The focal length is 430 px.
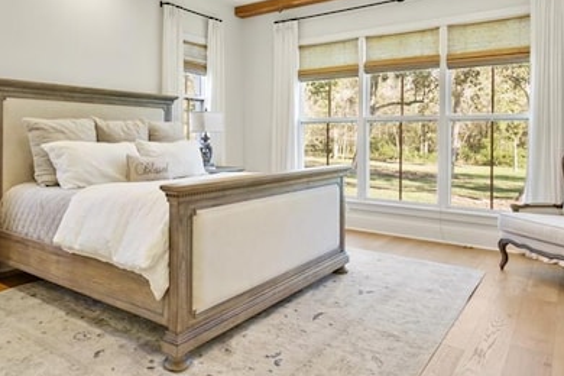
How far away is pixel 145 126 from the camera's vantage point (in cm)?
408

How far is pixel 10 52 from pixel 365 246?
393cm

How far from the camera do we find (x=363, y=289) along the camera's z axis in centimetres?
347

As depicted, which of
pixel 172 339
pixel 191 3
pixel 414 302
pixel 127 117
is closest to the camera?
pixel 172 339

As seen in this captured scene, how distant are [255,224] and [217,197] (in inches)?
16.3

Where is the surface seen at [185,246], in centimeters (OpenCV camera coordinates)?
(-50, 30, 218)

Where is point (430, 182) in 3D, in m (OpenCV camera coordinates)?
(1.70, -0.08, 5.43)

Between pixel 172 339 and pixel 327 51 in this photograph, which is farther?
pixel 327 51

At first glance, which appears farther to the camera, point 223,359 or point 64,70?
point 64,70

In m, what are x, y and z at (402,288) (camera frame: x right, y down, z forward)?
(0.90, 0.76, 3.55)

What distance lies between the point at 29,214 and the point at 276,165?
3613mm

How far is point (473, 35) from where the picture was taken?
16.2ft

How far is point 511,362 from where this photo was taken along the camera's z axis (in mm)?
2493

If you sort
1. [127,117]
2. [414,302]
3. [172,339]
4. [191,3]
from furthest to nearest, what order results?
1. [191,3]
2. [127,117]
3. [414,302]
4. [172,339]

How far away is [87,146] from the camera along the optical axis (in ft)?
10.3

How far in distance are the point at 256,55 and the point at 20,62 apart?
3.49 metres

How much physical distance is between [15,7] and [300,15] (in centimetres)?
364

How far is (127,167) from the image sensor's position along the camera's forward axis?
3.25m

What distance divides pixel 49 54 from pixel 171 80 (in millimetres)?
1496

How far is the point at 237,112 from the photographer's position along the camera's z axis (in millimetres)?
6293

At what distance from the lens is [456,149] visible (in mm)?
5212

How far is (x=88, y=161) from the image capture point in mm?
3068

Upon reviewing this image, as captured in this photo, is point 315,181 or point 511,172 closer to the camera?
point 315,181
